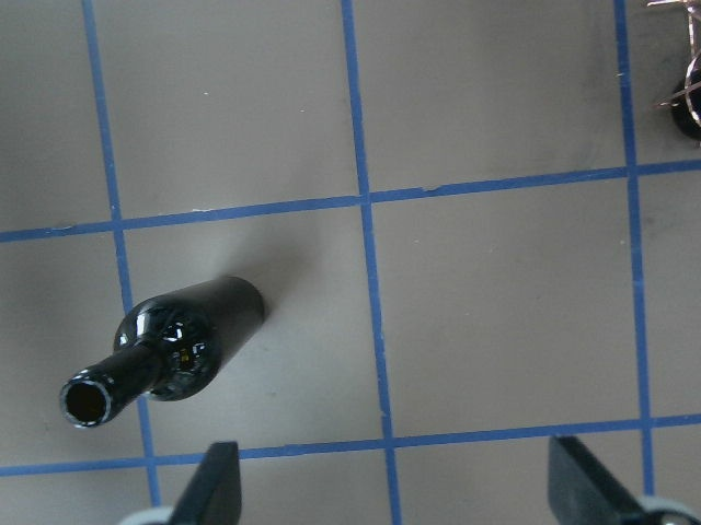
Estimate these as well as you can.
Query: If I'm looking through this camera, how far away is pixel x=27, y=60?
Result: I'd estimate 480 mm.
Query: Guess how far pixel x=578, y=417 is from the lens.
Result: The camera is 482 mm from pixel x=578, y=417.
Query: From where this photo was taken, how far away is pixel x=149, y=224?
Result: It's about 488 mm away.
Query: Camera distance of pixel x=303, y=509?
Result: The camera is 505 mm from pixel x=303, y=509.
